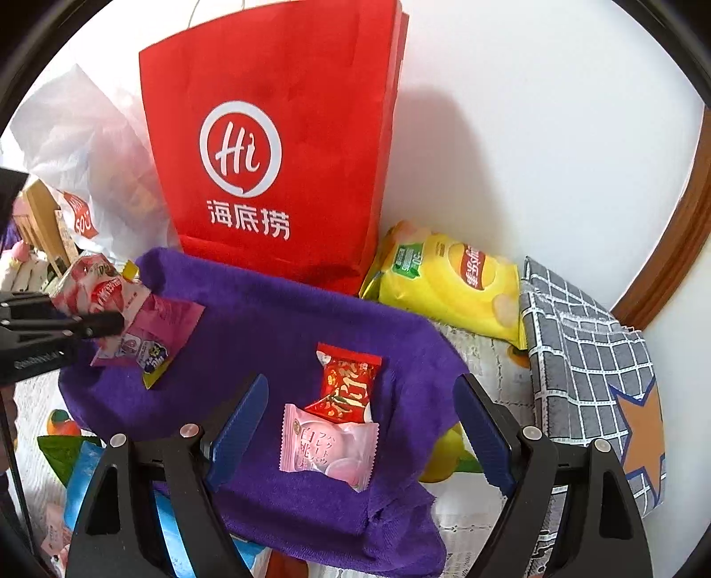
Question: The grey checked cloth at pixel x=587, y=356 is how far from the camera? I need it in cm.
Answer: 24.4 centimeters

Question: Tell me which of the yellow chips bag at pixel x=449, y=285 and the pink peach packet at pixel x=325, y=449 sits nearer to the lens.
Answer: the pink peach packet

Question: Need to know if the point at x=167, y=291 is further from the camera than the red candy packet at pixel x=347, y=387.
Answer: yes

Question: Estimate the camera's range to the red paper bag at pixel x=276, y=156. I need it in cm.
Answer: 17.1 centimeters

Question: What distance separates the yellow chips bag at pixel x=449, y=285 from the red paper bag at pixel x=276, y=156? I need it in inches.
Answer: 7.6 inches

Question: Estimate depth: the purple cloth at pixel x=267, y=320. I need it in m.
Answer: 0.252 meters

